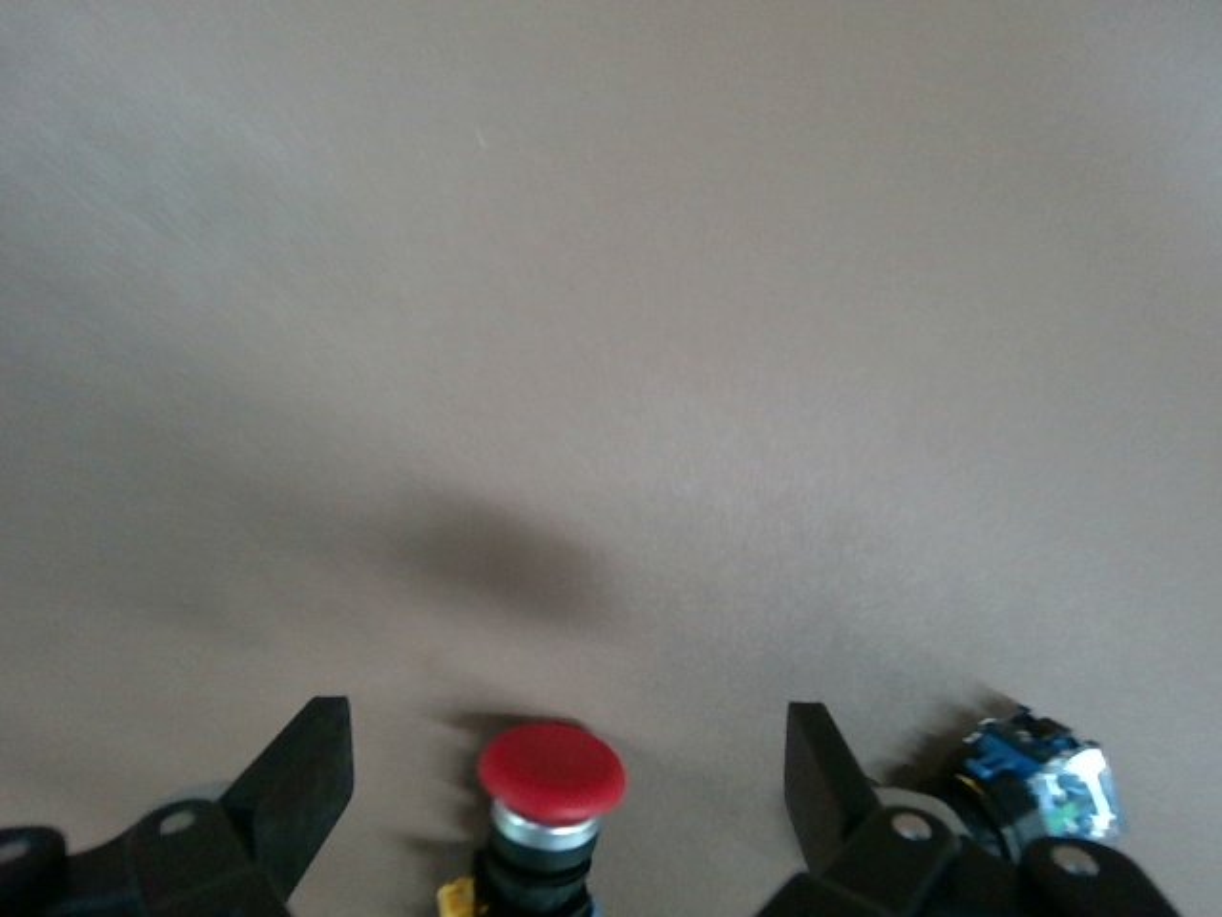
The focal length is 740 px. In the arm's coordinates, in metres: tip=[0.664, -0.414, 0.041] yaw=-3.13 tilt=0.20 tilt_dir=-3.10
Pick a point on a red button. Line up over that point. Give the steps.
Red button: at (558, 774)
Spot straight below the gripper: (549, 676)
Gap right in the image ~ 0.000 m
Gap up in the image ~ -0.018 m
Image right, in the arm's axes = (cos(yaw), sin(yaw)) = (cos(-3.13), sin(-3.13)) = (-1.000, -0.012)
Image up, in the arm's axes = (-sin(yaw), cos(yaw)) = (0.012, -1.000)
Move = gap right * image right + gap up * image up = 0.000 * (-1.000, -0.012) + (-0.018) * (0.012, -1.000) = (0.000, 0.018) m
New position = tip + move = (0.664, -0.414) + (0.000, 0.018) = (0.664, -0.396) m
Length of the move = sqrt(0.000**2 + 0.018**2) = 0.018 m
Lined up to begin with (within 0.02 m)? 0.018 < 0.02, so yes
